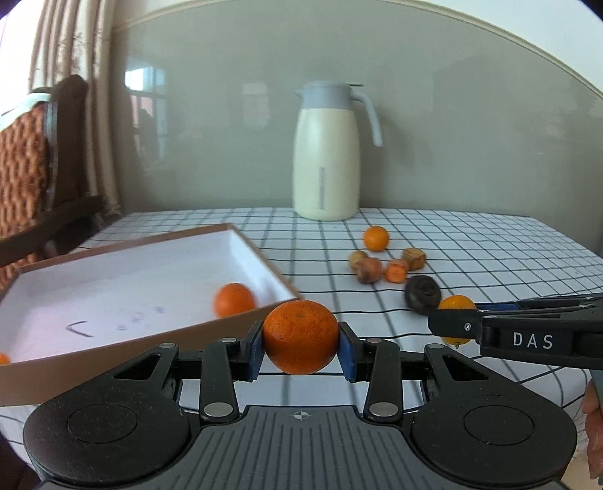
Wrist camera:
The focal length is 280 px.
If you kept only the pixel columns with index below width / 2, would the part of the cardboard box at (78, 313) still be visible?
yes
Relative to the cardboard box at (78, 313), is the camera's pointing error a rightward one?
yes
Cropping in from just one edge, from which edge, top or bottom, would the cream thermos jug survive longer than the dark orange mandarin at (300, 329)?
bottom
